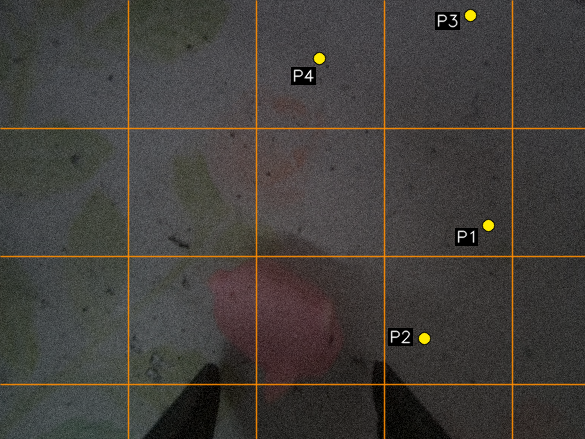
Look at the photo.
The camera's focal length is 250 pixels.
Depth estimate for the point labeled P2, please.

3.9in

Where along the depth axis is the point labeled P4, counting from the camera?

4.2in

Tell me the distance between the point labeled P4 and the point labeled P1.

3.7in

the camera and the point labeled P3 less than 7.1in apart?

yes

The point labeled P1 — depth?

4.0in

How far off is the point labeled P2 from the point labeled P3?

4.9in

